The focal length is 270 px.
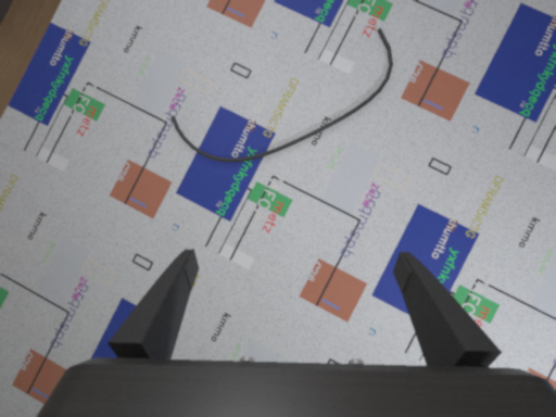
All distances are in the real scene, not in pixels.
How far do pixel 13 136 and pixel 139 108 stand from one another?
0.588ft

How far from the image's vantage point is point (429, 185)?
0.333 meters

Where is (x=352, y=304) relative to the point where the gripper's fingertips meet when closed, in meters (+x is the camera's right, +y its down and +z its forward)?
(0.084, 0.093, 0.192)

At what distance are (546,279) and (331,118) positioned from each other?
0.325 meters

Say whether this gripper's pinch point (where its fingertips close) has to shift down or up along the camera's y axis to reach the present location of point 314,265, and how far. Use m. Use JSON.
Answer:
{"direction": "down", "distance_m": 0.045}

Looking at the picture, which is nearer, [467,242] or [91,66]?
[467,242]

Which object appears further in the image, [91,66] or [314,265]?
[91,66]

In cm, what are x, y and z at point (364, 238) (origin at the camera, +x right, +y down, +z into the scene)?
(10.8, 3.7, 33.5)

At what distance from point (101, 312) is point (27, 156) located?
232 mm

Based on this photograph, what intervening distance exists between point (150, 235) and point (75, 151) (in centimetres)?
15.3

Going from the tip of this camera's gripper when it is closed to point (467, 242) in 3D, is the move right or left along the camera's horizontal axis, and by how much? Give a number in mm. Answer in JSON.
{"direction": "right", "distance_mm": 224}

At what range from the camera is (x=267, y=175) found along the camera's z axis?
1.129ft

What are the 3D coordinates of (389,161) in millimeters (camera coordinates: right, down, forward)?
(140, -59, 337)

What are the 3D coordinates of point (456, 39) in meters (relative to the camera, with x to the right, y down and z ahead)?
(0.225, -0.212, 0.337)

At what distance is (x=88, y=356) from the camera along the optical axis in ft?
1.147

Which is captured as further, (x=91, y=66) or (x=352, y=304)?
(x=91, y=66)

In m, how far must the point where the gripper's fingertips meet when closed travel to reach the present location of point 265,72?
0.292

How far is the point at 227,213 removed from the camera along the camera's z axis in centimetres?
34.5

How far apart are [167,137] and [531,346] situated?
520 millimetres

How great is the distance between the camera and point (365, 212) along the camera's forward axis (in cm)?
33.6

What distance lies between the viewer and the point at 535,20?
0.332 metres

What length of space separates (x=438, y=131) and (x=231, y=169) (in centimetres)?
26.4

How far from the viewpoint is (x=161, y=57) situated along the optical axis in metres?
0.356

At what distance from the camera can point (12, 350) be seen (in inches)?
13.98

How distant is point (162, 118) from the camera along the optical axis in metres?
0.354
